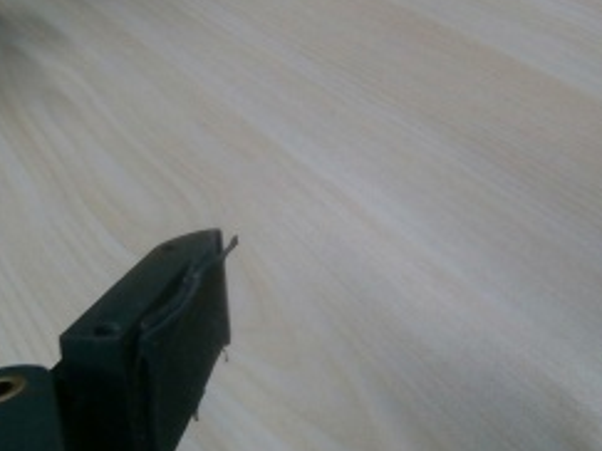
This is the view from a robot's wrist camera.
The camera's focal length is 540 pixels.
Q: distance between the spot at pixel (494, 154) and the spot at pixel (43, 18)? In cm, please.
23.1 cm

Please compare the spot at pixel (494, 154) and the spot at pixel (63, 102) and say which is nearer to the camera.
The spot at pixel (494, 154)

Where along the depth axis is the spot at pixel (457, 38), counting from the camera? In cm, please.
19.7 cm

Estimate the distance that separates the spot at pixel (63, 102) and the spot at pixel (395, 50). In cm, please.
13.8 cm

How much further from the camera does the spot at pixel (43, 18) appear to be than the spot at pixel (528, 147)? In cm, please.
11.6 cm

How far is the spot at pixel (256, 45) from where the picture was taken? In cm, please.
22.4 cm

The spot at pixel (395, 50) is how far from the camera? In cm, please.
20.2 cm

